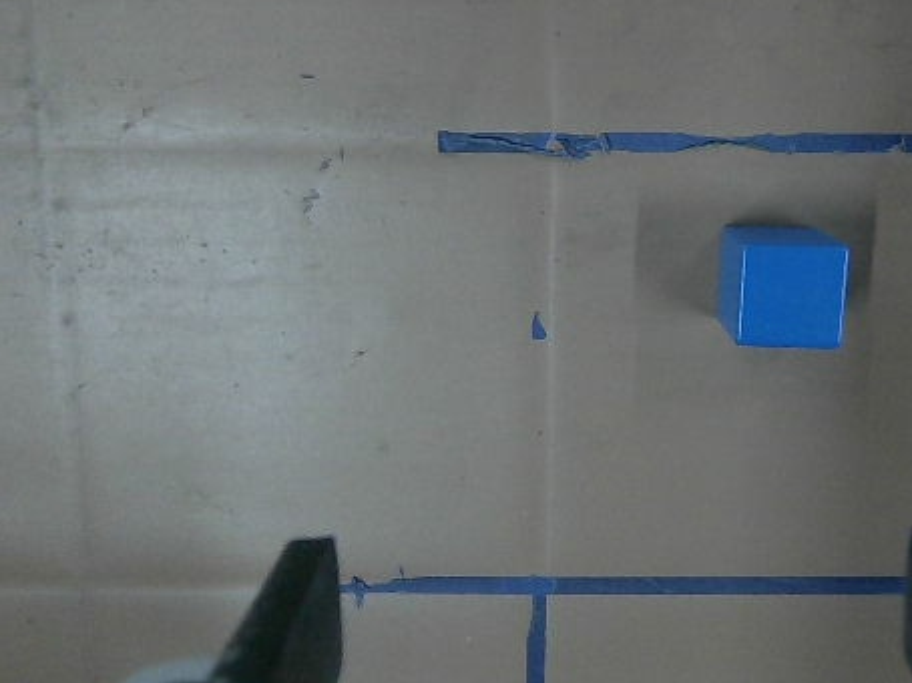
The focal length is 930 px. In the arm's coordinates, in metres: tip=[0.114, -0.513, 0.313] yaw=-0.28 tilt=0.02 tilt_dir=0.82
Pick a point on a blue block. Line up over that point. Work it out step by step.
Blue block: at (782, 278)
Spot straight below the gripper: (568, 275)
Error right in the picture: about 0.095 m
Error up in the picture: about 0.005 m
Picture right, in the arm's axes = (cos(yaw), sin(yaw)) = (cos(-0.28), sin(-0.28)) = (0.961, -0.276)
Picture up, in the arm's axes = (-sin(yaw), cos(yaw)) = (0.276, 0.961)
Move = error right * picture right + error up * picture up = 0.095 * (0.961, -0.276) + 0.005 * (0.276, 0.961) = (0.093, -0.021) m
Target = tip + move = (0.114, -0.513) + (0.093, -0.021) = (0.207, -0.534) m
Length of the move = sqrt(0.093^2 + (-0.021)^2) = 0.095 m
Lined up before moving (within 0.02 m)? 0.095 >= 0.02, so no
